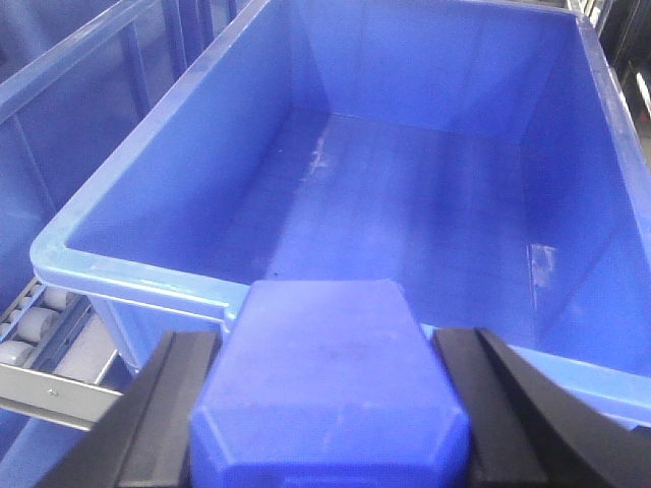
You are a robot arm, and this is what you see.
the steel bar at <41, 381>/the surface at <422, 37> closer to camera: The steel bar at <41, 381>
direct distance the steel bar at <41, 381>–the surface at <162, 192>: 170 mm
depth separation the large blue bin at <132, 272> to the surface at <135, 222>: 81 mm
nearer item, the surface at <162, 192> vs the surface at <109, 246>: The surface at <109, 246>
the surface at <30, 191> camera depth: 436 mm
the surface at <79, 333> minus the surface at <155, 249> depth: 79 mm
